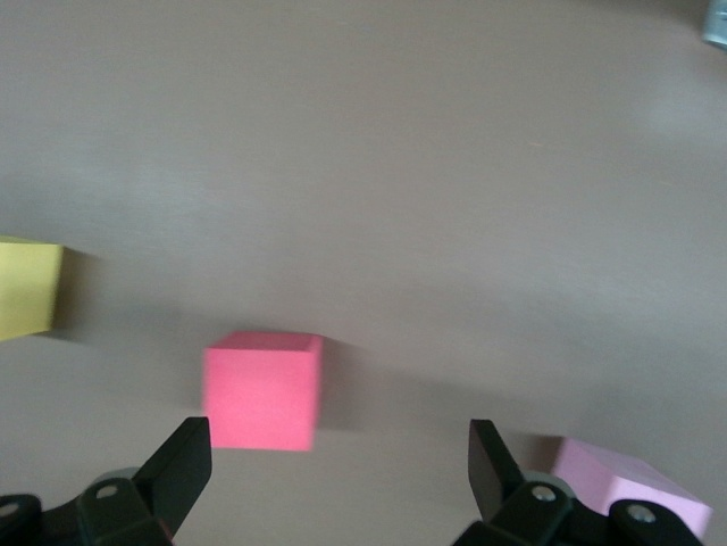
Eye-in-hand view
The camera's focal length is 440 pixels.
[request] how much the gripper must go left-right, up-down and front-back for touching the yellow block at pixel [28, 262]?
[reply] 8.2 inches to the left, then 2.4 inches up, then 4.8 inches forward
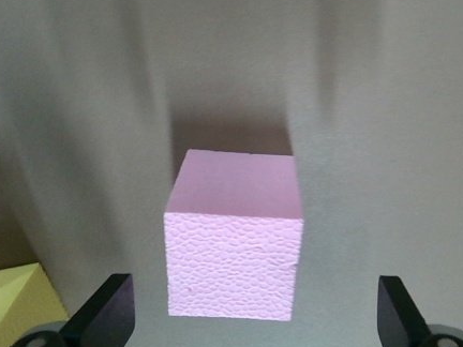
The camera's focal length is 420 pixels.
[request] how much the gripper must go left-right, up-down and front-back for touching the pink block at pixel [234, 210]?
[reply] 0.4 inches to the left, then 1.2 inches up, then 0.8 inches forward
